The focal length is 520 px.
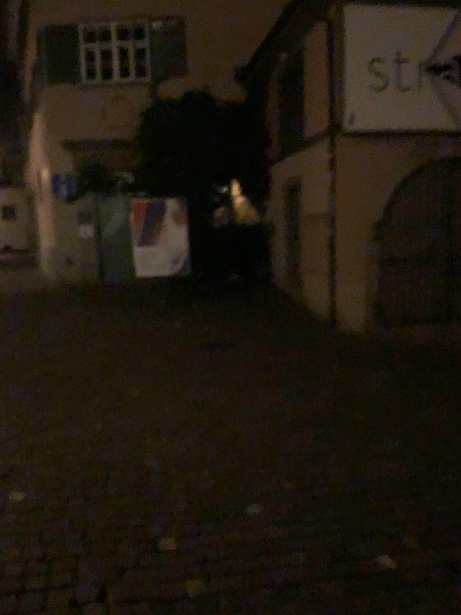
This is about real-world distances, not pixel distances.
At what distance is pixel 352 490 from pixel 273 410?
54.6 inches

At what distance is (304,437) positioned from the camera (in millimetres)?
3949

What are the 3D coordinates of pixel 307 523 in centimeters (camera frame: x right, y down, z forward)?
(42, 120, 280)

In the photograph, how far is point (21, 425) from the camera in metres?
3.96

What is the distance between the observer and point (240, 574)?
7.76 ft

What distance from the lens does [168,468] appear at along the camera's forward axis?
3355 mm

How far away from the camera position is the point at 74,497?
294 cm

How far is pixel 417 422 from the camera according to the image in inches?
170

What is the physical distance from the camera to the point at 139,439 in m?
3.78

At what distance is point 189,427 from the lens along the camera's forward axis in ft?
13.3

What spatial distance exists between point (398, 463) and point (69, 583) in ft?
7.42

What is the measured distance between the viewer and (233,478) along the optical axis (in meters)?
3.28

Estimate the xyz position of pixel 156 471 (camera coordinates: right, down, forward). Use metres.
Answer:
(-0.47, 1.08, 3.31)

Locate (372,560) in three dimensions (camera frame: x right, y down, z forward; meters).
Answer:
(0.69, 1.25, 2.51)

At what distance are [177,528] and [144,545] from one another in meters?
0.22
